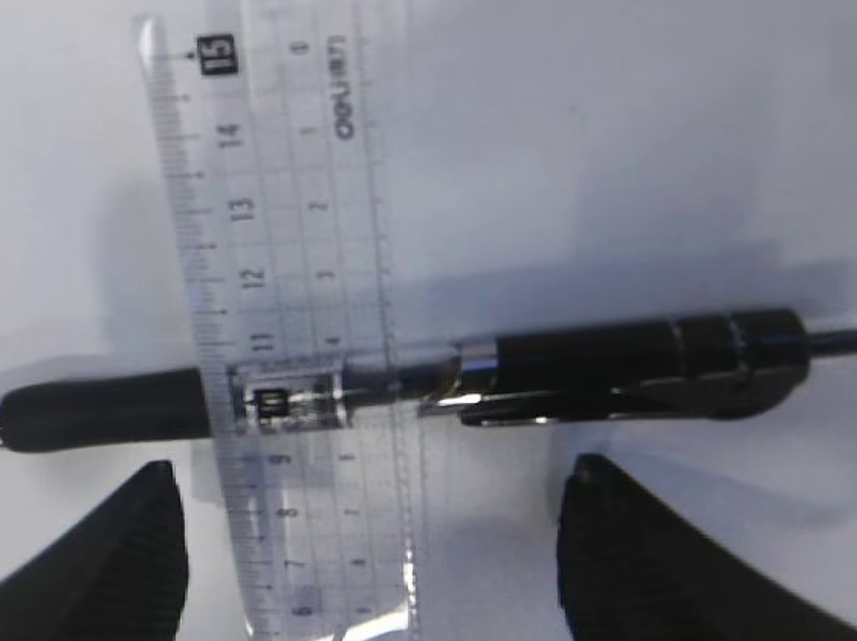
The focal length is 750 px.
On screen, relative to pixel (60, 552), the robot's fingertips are higher.
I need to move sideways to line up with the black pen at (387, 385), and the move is 0.3 cm to the right.
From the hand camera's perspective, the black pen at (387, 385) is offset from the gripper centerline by 1.7 cm up.
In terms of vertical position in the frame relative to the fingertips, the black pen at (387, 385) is further up.
